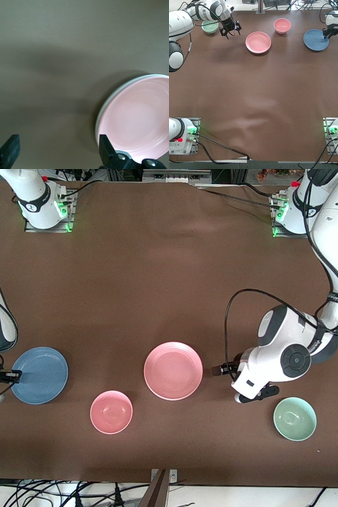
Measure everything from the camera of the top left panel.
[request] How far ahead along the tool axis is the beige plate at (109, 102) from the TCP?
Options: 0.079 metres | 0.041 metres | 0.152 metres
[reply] 0.079 metres
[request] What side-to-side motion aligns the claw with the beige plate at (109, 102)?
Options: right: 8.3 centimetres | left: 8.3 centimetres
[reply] right: 8.3 centimetres
